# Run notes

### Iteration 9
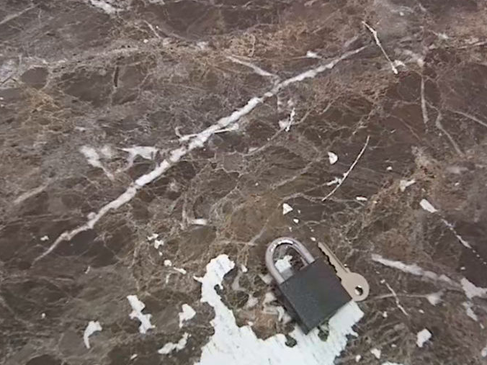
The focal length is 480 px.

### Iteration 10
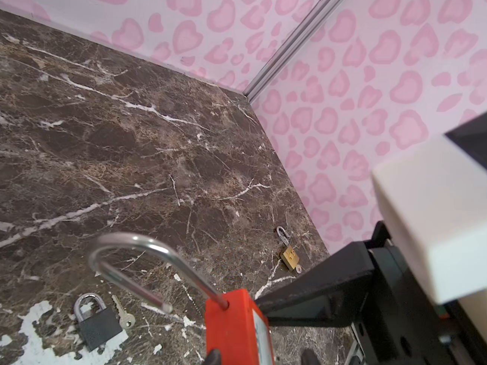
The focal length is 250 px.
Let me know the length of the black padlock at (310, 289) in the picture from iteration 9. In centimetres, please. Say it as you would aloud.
Six centimetres
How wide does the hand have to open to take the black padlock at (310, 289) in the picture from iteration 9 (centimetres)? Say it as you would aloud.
Four centimetres
